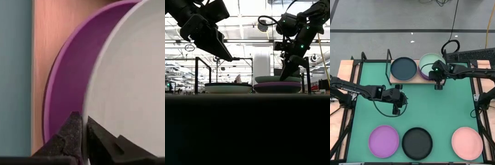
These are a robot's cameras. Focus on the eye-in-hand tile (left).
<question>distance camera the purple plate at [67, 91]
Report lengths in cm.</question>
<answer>Close to 13.7 cm.</answer>
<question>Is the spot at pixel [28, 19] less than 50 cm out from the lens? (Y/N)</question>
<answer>Y</answer>
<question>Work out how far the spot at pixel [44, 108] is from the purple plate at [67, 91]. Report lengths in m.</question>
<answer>About 0.029 m, straight-line.</answer>
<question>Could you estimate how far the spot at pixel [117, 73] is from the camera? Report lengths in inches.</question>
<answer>Maybe 5.0 in.</answer>
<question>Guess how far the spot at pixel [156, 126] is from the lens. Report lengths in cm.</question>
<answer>The depth is 14.4 cm.</answer>
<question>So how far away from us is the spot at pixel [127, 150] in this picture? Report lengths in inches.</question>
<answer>I'd say 2.5 in.</answer>
